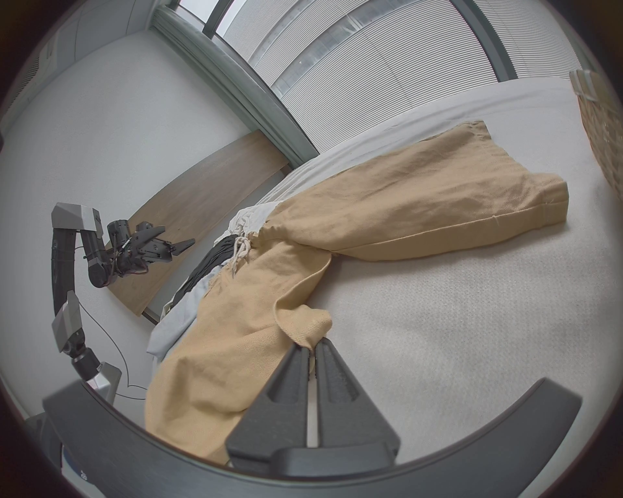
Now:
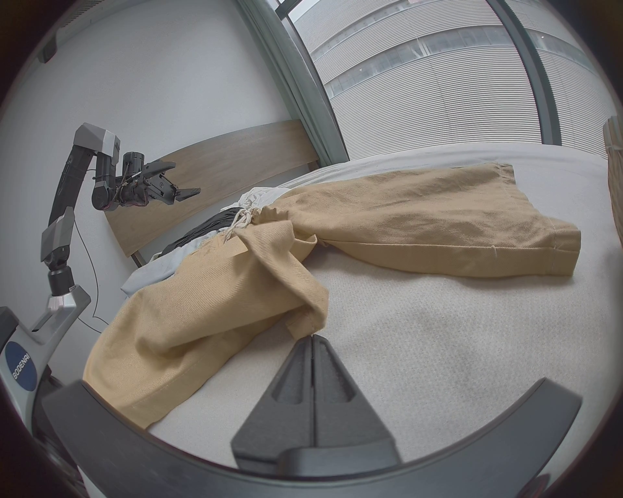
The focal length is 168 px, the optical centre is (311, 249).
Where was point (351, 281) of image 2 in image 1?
[376, 281]
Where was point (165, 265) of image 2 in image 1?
[181, 314]
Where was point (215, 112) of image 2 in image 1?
[175, 149]
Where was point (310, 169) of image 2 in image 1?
[284, 174]
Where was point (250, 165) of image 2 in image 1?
[227, 189]
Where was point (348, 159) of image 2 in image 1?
[317, 152]
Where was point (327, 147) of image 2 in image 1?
[293, 147]
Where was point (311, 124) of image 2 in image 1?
[271, 130]
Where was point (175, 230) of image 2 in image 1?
[176, 275]
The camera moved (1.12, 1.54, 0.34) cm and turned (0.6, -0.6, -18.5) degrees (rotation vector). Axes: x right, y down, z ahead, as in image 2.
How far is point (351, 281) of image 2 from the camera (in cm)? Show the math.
In image 1: (376, 281)
Lens distortion: small
Without the rotation = (376, 281) rotated by (-0.6, 0.6, 18.5) degrees = (364, 302)
Parallax in y = 302 - 281 = 21 px
Pixels from centre = 302 - 249 = 53 px
Depth = (focal length * move down - pixels from centre * move ahead) / parallax = (168 * 1.54 - 53 * 0.34) / 21 = (258.72 - 18.02) / 21 = 240.7 / 21 = 11.5 cm
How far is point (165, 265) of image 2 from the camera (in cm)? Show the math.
In image 1: (181, 314)
Lens distortion: too large to triangulate
Estimated depth: about 36.1 cm
